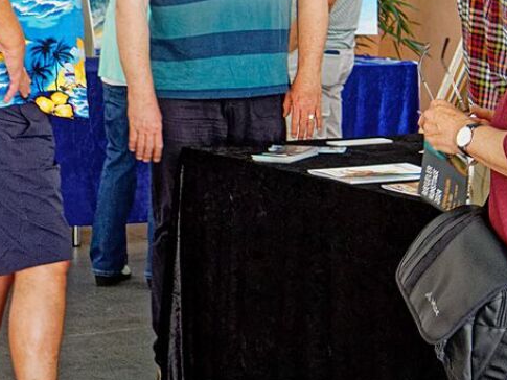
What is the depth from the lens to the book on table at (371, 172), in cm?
344.1
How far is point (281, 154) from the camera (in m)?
3.738
